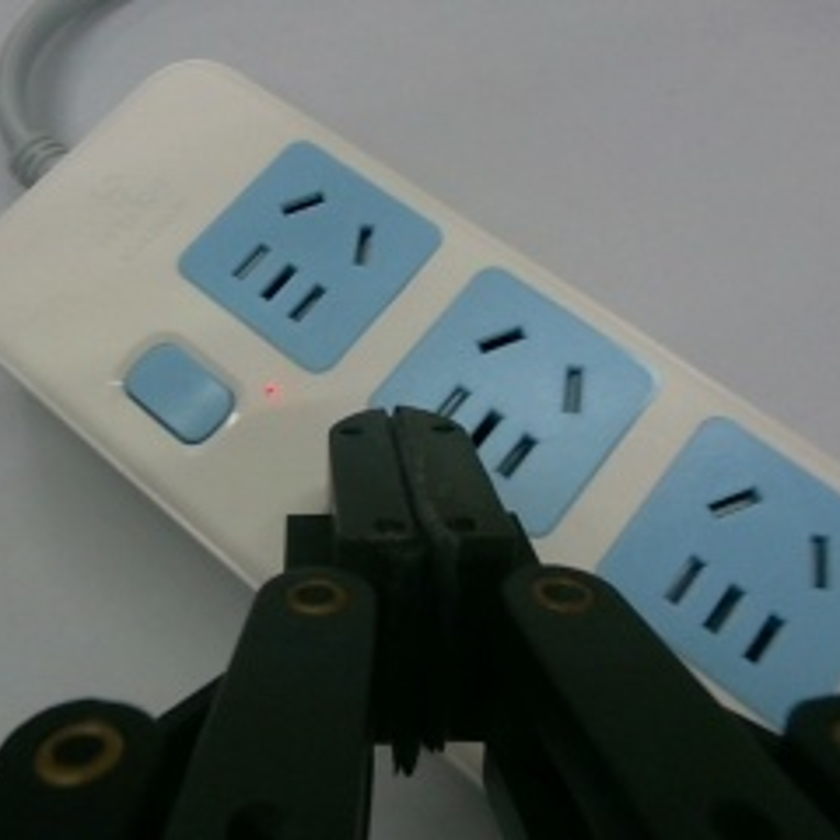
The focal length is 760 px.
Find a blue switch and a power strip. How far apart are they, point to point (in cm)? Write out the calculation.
Blue switch: at (176, 390), depth ≈ 12.3 cm
Power strip: at (222, 288), depth ≈ 12.8 cm
Difference in the image plane ≈ 1.9 cm
Depth difference = 12.8 - 12.3 = 0.5 cm
Straight-line distance = √(difference in the image plane² + depth difference²) = √(1.9² + 0.5²) = 2.0 cm
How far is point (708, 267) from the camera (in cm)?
15.6
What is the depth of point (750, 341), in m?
0.151
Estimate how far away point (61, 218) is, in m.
0.136
